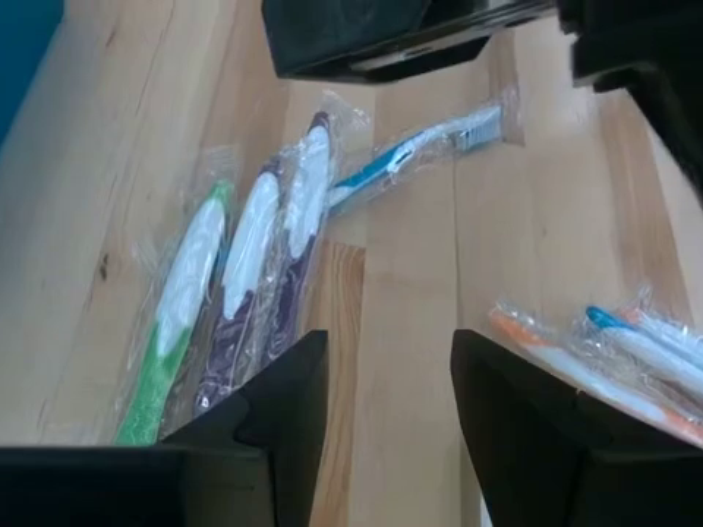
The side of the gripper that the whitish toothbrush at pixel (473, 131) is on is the right.
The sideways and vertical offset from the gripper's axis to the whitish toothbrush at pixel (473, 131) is 2.1 inches right and 1.5 inches up.
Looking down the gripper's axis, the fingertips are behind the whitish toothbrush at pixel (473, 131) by 6.6 inches.
